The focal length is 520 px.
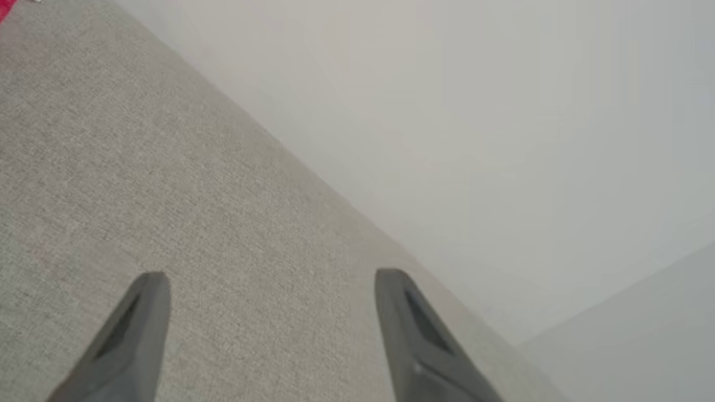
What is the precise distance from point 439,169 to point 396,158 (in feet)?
0.18

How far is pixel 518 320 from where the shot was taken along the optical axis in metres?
0.84

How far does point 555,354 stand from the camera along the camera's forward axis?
0.87 metres

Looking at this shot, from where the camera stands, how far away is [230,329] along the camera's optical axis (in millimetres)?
243

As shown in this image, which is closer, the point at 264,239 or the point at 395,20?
the point at 264,239

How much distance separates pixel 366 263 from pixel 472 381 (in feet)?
1.01

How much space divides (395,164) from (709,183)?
0.40 m

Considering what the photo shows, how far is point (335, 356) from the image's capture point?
11.25 inches

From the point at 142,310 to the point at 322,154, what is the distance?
55.2 cm

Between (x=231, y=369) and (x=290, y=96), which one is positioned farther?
(x=290, y=96)

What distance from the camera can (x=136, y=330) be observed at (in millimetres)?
78

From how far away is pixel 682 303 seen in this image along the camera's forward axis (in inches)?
32.97

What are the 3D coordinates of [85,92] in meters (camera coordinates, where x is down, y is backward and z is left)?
(-0.062, -0.274, 0.154)

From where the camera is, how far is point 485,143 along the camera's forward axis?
64.0cm

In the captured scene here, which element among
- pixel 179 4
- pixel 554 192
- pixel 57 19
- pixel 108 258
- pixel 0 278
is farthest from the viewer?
pixel 554 192

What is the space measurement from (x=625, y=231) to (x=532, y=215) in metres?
0.14

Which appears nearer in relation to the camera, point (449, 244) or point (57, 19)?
point (57, 19)

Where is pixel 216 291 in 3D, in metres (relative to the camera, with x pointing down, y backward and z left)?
(0.045, -0.250, 0.070)

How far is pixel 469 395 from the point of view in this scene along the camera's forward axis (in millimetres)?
74

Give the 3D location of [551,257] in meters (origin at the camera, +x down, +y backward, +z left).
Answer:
(0.078, -0.763, -0.267)

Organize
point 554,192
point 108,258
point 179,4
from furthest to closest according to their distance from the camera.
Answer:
point 554,192 → point 179,4 → point 108,258

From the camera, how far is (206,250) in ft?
0.86

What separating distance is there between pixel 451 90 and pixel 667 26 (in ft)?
0.73
